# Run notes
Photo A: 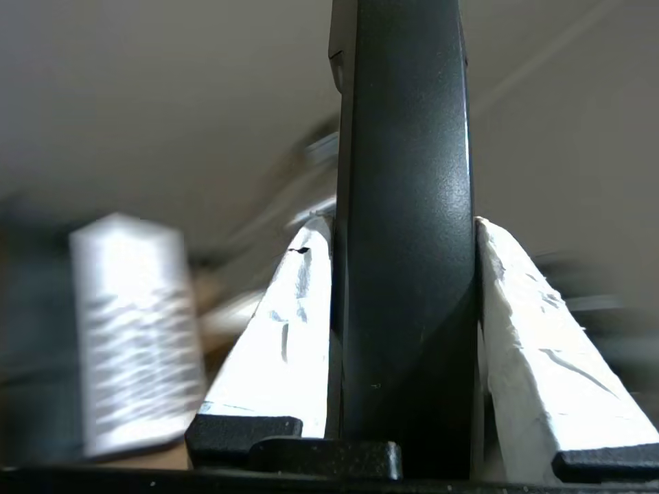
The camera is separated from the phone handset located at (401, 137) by 11 cm.
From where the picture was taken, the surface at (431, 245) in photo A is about 10 cm away.
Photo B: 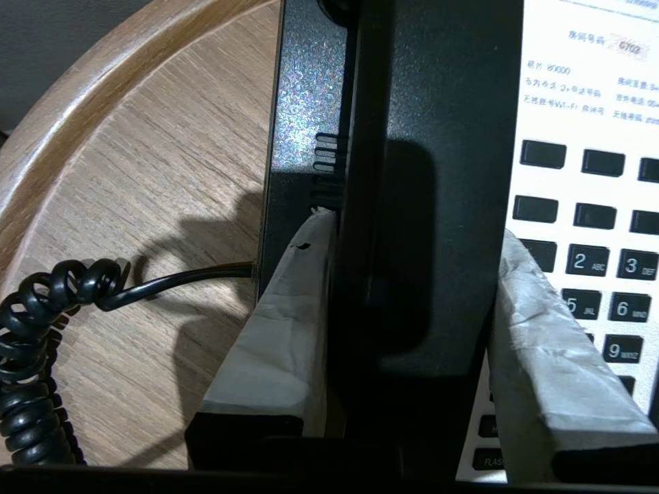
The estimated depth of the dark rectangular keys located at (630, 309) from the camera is 15 cm.
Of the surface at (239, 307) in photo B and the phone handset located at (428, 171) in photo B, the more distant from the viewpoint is the surface at (239, 307) in photo B.
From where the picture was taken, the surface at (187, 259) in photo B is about 17 cm away.
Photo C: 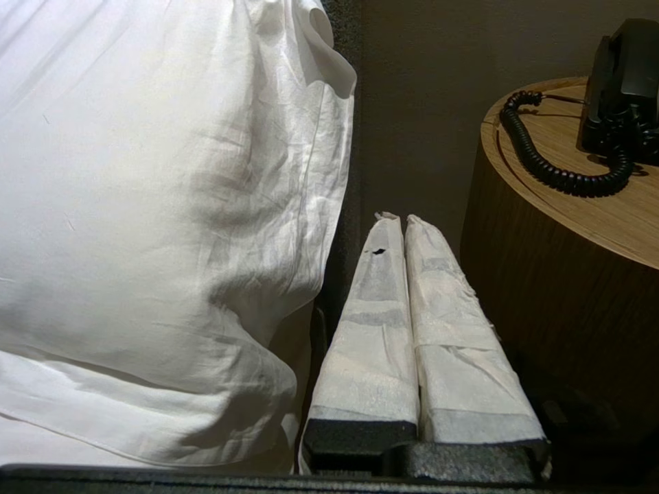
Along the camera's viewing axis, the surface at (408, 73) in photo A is 11 cm out.
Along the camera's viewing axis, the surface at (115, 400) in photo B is 17 cm out.
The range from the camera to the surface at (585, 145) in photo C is 42 cm.
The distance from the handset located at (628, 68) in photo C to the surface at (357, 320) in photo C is 46 cm.
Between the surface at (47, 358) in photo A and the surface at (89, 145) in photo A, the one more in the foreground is the surface at (47, 358) in photo A.
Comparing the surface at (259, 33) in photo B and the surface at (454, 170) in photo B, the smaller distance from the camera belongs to the surface at (454, 170) in photo B.
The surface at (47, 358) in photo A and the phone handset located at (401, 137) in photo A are 35 cm apart.
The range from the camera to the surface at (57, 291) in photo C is 26 cm.
